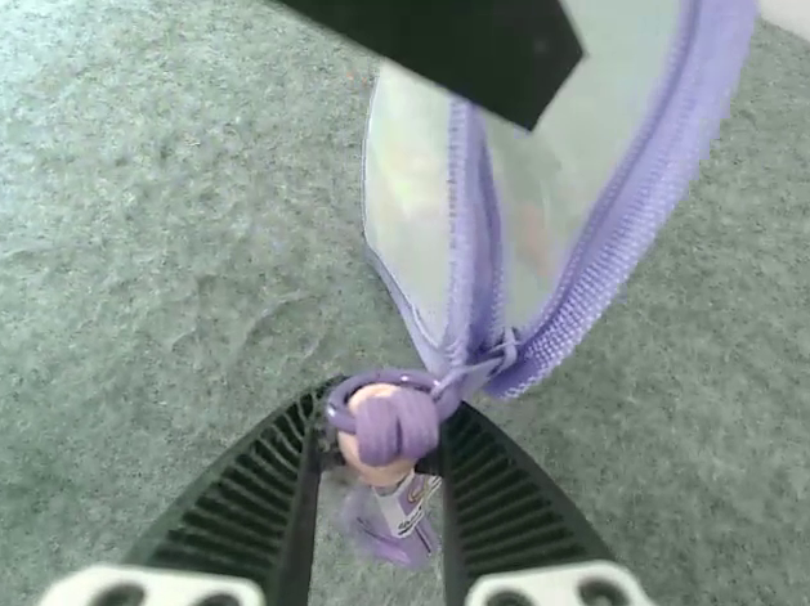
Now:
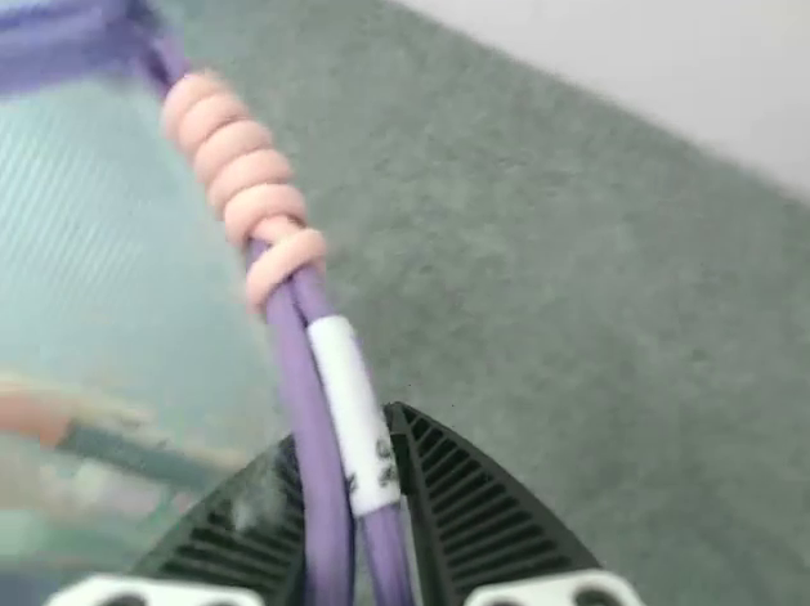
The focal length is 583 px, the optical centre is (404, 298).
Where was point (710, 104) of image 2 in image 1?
out of view
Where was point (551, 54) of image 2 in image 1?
out of view
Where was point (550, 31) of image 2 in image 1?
out of view
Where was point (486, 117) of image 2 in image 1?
out of view
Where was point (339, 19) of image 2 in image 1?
out of view
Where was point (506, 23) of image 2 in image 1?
out of view
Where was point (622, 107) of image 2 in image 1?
out of view
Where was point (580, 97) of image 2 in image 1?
out of view
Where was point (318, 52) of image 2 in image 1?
out of view
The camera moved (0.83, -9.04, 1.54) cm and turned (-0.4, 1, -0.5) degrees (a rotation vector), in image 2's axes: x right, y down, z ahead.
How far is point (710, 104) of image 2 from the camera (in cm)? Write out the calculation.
In image 1: out of view, so can't triangulate
Estimated depth ≈ 37.8 cm
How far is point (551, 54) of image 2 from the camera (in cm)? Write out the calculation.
In image 1: out of view, so can't triangulate
Estimated depth ≈ 38.9 cm
